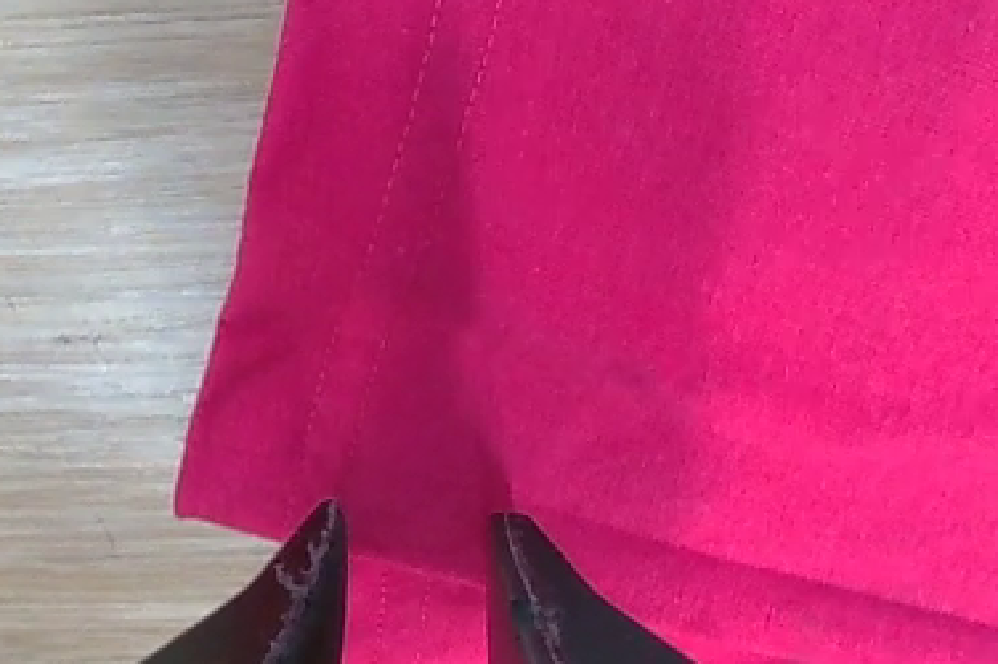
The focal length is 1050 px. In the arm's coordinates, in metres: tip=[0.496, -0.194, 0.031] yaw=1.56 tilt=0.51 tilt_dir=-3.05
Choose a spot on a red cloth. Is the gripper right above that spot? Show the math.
Red cloth: pixel (800, 232)
Spot straight below the gripper: (426, 499)
Gap right in the picture ≈ 0.050 m
Gap up in the picture ≈ 0.042 m
Picture right, in the arm's axes = (cos(yaw), sin(yaw)) = (cos(1.56), sin(1.56)) = (0.011, 1.000)
Picture up, in the arm's axes = (-sin(yaw), cos(yaw)) = (-1.000, 0.011)
Move = gap right * picture right + gap up * picture up = 0.050 * (0.011, 1.000) + 0.042 * (-1.000, 0.011) = (-0.041, 0.050) m
New position = tip + move = (0.496, -0.194) + (-0.041, 0.050) = (0.455, -0.144) m
Distance to move = sqrt((-0.041)^2 + 0.050^2) = 0.065 m
Lined up (within 0.02 m)? 0.065 >= 0.02, so no
